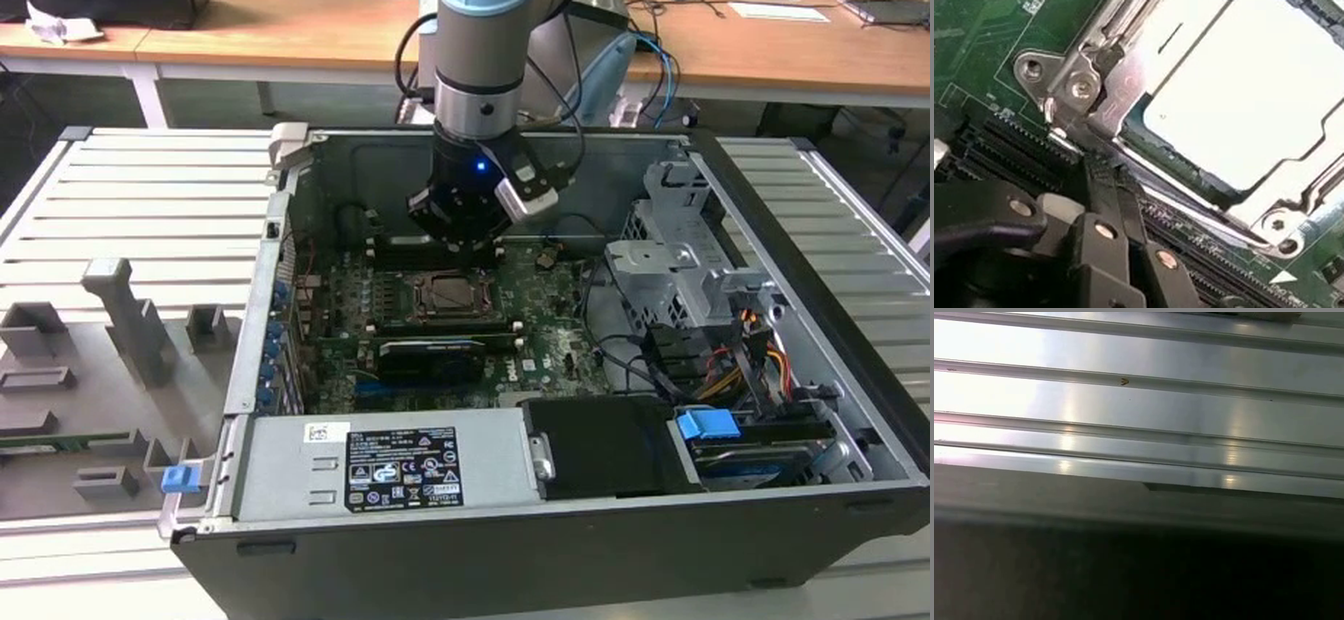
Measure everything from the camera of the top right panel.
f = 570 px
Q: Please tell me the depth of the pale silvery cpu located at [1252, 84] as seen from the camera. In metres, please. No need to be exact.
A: Approx. 0.15 metres
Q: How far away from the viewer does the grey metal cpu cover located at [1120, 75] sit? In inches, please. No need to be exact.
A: Approx. 6 inches
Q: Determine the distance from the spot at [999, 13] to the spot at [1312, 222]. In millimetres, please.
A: Approx. 108 millimetres
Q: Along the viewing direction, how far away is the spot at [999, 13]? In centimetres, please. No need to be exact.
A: Approx. 14 centimetres
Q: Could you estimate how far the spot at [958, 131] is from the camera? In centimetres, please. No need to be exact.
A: Approx. 14 centimetres
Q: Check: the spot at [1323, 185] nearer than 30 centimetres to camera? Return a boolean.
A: True
